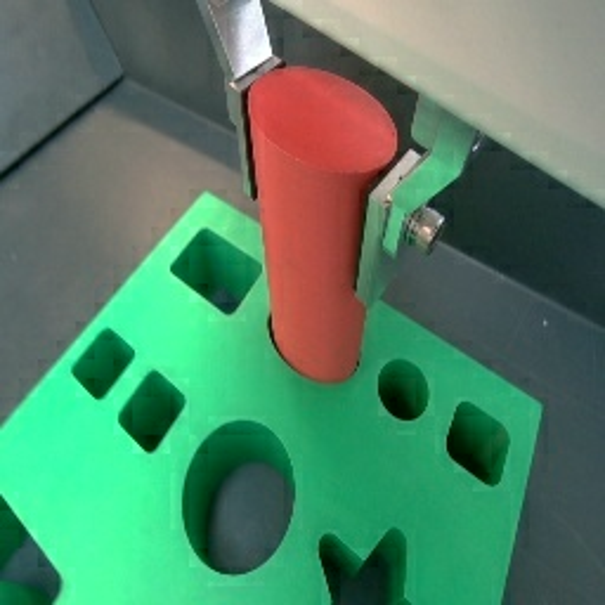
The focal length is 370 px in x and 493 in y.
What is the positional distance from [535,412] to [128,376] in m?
0.214

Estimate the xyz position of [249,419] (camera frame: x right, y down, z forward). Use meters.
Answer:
(-0.024, 0.045, 0.189)

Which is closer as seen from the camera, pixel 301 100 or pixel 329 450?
pixel 301 100

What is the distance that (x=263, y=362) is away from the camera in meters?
0.203

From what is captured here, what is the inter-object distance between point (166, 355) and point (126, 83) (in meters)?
0.324

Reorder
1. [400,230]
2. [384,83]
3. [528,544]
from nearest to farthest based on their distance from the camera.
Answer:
1. [400,230]
2. [528,544]
3. [384,83]

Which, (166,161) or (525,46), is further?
(166,161)

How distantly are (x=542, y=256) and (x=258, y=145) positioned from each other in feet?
0.757

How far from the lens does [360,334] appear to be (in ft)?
0.579

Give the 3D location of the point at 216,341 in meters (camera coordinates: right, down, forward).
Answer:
(-0.045, 0.017, 0.209)

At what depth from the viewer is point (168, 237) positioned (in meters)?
0.247

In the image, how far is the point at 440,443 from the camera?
180 mm

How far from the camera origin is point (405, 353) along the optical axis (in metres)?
0.203

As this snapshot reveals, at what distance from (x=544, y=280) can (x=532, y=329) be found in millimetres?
29

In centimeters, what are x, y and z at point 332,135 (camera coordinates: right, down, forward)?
(1.2, -4.2, 12.2)

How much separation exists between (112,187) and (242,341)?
217 mm

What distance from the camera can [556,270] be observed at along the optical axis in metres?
0.259

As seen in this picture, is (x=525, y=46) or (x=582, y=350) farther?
(x=582, y=350)

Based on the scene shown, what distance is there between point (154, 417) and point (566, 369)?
0.271 metres

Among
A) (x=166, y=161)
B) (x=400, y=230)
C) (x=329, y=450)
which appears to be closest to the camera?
(x=400, y=230)

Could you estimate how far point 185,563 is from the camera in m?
0.160

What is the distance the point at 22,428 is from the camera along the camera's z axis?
0.190 metres

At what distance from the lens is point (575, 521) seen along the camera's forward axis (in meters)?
0.208
